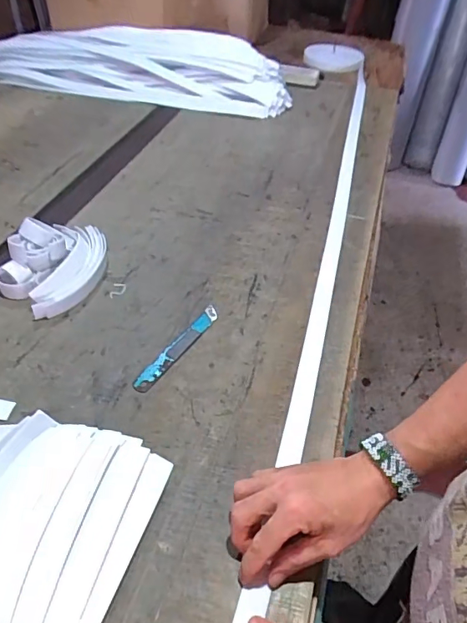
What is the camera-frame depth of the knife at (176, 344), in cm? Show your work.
Opposite edges: (216, 309), (135, 390)
True size parallel to the image plane ≈ 15.0 cm
Apparent size = √((216 - 135)² + (390 - 309)²) = 115 px
Focal length ≈ 470 px
Distance = focal length · true size / apparent size = 470 · 15.0 / 115 = 61.3 cm
